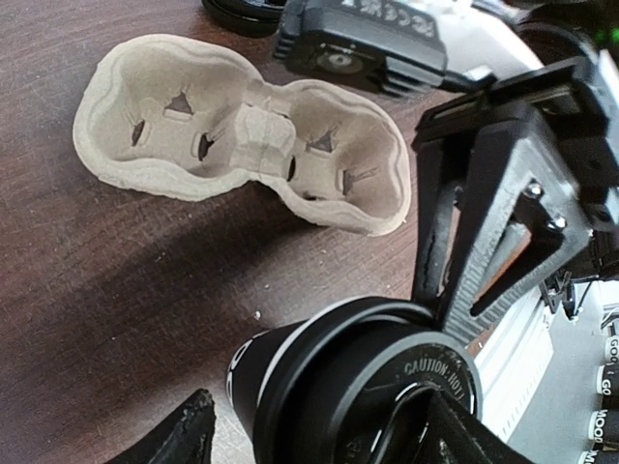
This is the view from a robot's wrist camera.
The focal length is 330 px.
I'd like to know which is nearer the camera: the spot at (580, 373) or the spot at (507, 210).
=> the spot at (507, 210)
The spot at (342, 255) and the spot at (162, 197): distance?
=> 13.1 centimetres
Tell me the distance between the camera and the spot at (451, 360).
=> 9.5 centimetres
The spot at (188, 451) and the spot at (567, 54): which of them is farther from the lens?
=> the spot at (567, 54)
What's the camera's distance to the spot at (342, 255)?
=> 23.6 centimetres
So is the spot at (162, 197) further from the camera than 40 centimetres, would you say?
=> no
